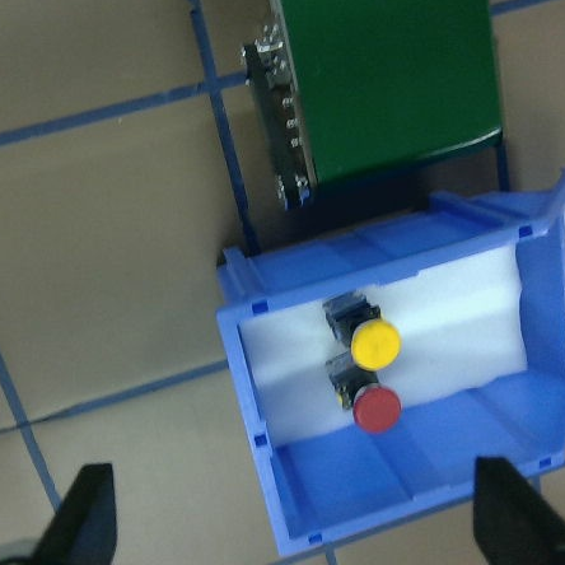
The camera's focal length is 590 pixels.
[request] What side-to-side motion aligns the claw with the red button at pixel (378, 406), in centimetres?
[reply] right by 9.6 cm
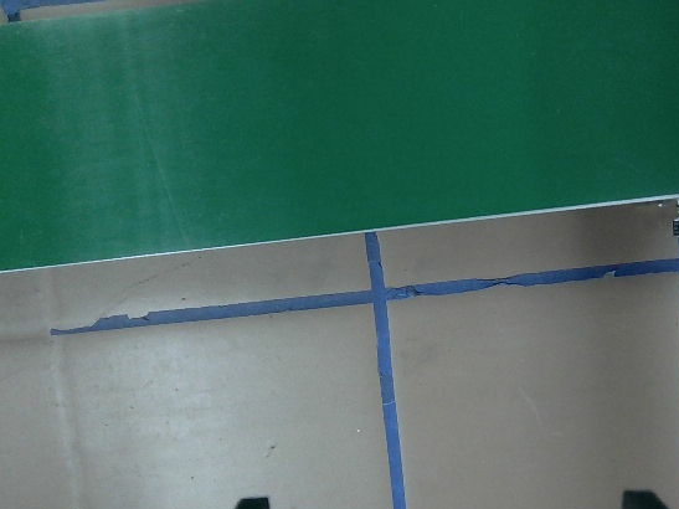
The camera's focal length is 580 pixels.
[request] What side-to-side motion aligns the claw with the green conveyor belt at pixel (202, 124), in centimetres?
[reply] left by 13.4 cm
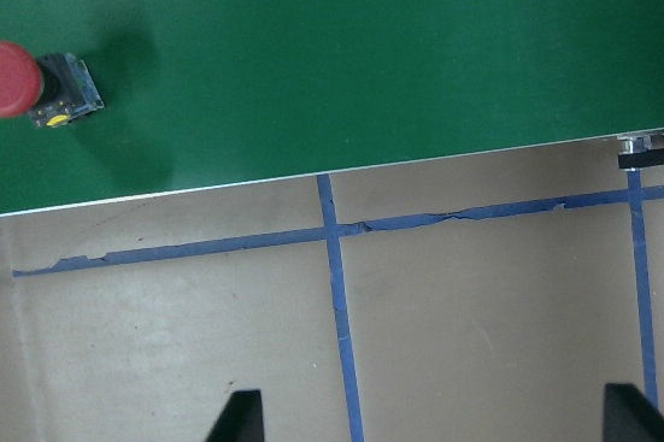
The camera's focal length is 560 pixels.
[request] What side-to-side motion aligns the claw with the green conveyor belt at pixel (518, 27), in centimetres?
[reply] right by 6.9 cm
